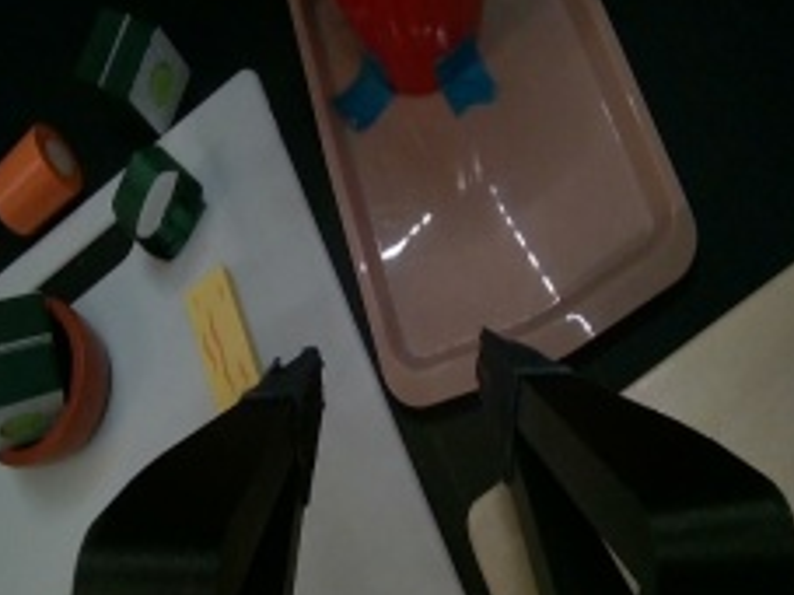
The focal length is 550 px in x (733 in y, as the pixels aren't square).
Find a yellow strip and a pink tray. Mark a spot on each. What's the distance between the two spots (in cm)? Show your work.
Yellow strip: at (218, 327), depth ~ 28.4 cm
Pink tray: at (536, 208), depth ~ 26.4 cm
Gap across the image ~ 16.5 cm
Depth gap = 28.4 - 26.4 = 2.0 cm
Straight-line distance = sqrt(gap across the image**2 + depth gap**2) = sqrt(16.5**2 + 2.0**2) = 16.6 cm
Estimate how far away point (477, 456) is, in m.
0.24
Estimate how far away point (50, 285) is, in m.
0.33
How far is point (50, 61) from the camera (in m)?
0.38
